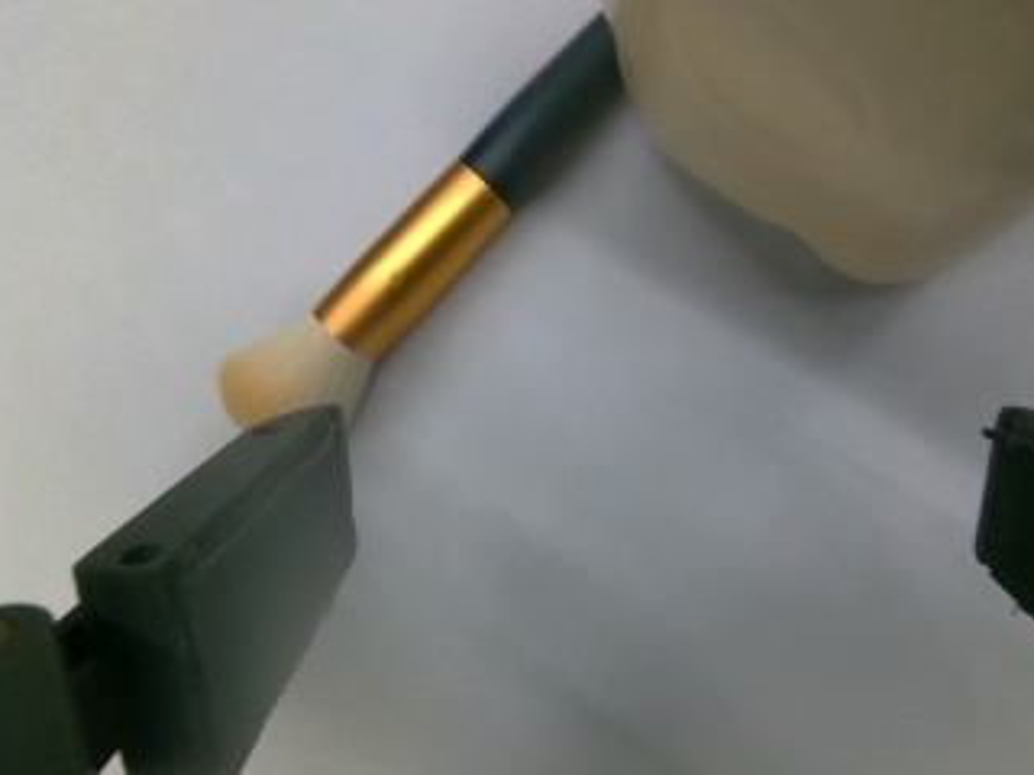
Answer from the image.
At full length, the copper ferrule measures close to 4.5 centimetres.
The copper ferrule is roughly 1.7 centimetres across.
The brush handle at 528,137 sits 15.1 centimetres from the camera.
distance from the copper ferrule at 389,289 to the brush handle at 528,137 is roughly 4.4 centimetres
The gold-handled brush appears at a camera distance of 14.3 centimetres.
The range from the camera to the copper ferrule is 14.9 centimetres.
